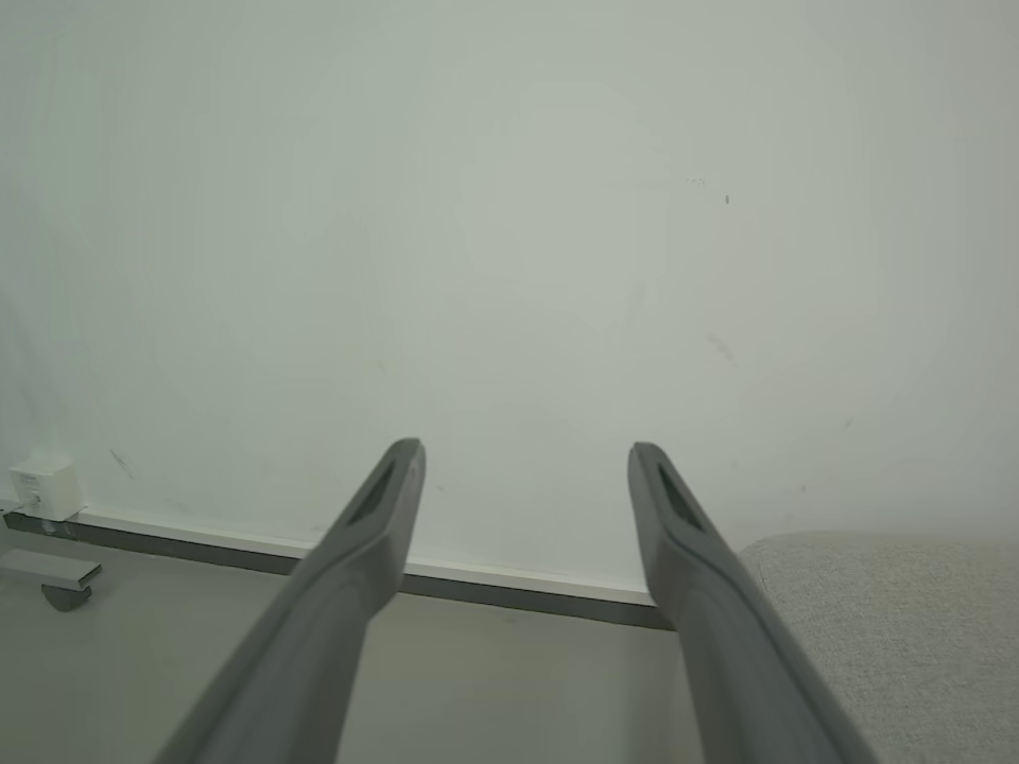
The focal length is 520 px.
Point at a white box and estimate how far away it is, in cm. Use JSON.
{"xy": [40, 475], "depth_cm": 81.1}
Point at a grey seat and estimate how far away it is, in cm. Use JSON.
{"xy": [1003, 650], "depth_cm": 29.1}
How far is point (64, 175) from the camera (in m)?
0.66
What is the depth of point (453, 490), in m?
0.75
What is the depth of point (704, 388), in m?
0.63
